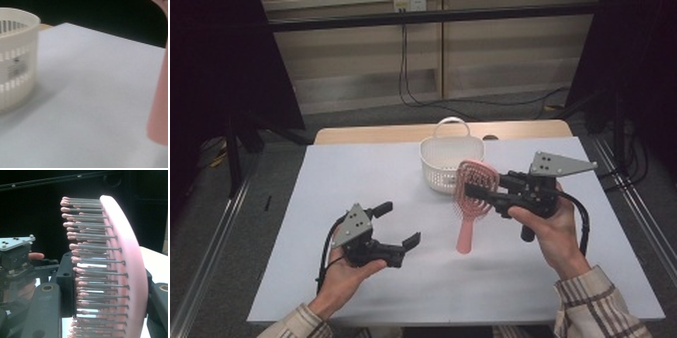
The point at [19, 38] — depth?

approx. 255 mm

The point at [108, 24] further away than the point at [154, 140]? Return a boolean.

true

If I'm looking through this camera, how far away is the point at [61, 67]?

approx. 409 mm

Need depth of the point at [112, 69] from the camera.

approx. 427 mm

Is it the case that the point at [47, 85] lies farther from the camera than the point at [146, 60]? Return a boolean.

false

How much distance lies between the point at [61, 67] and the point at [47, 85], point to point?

approx. 67 mm

